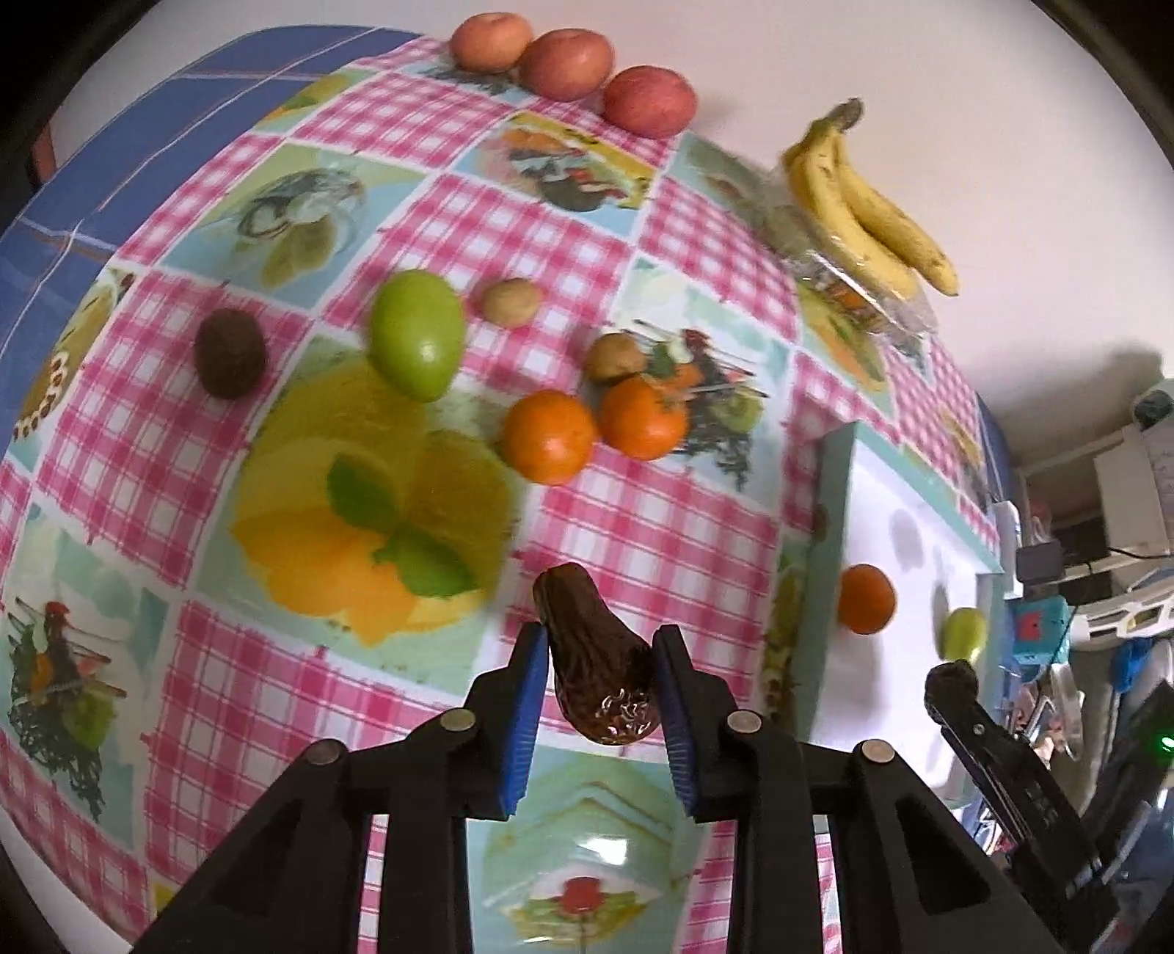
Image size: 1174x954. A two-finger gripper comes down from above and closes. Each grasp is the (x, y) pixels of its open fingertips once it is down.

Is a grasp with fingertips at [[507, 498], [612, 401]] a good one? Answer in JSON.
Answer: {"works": false, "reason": "blocked"}

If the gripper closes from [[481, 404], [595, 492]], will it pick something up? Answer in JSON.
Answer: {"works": true}

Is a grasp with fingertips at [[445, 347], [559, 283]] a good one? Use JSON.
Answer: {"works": false, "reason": "blocked"}

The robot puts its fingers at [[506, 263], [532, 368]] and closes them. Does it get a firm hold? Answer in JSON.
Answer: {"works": true}

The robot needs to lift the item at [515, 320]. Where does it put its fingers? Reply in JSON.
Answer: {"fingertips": [[500, 279], [517, 349]]}

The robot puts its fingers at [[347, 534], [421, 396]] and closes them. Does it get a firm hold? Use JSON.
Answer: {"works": false, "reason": "finger_hits_object"}

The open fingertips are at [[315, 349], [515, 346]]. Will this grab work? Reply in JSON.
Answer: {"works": true}

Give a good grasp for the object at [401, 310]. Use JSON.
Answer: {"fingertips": [[343, 349], [487, 352]]}

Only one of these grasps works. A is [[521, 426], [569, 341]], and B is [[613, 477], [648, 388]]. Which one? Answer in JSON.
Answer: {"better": "B", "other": "misses"}

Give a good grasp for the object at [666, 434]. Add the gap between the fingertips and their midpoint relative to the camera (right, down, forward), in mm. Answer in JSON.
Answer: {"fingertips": [[571, 391], [688, 467]], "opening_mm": 62, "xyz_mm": [16, -37, 192]}

